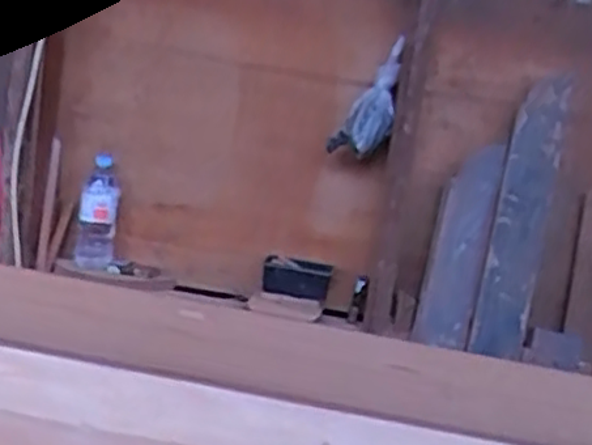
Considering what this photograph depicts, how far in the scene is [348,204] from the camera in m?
1.56

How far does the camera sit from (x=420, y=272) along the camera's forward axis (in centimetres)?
154.4

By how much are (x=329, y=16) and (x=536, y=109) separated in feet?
1.37

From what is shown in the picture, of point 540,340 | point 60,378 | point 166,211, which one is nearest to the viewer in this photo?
point 60,378

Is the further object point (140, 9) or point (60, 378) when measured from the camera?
point (140, 9)

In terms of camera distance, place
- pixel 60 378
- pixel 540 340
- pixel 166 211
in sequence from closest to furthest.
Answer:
pixel 60 378 < pixel 540 340 < pixel 166 211

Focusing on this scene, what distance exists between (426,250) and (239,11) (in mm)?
578

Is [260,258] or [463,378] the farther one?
[260,258]

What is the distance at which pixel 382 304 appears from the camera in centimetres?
157.1

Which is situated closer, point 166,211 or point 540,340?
point 540,340

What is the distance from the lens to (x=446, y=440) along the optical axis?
1.06 m

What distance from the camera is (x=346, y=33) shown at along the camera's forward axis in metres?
1.52

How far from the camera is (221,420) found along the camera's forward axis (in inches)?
42.13

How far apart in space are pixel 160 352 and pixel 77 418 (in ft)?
0.42

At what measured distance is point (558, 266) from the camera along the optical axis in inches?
64.40

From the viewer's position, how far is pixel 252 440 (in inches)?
42.01

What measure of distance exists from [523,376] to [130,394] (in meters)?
0.50

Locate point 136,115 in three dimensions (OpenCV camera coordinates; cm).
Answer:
(-31.2, -20.9, 161.5)

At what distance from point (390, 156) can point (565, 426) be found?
0.63 metres

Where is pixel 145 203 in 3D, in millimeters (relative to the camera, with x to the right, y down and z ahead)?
(-297, -37, 1628)

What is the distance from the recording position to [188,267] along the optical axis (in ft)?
5.37

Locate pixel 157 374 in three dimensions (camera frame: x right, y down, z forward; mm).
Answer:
(-180, 198, 1070)

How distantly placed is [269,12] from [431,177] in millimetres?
438
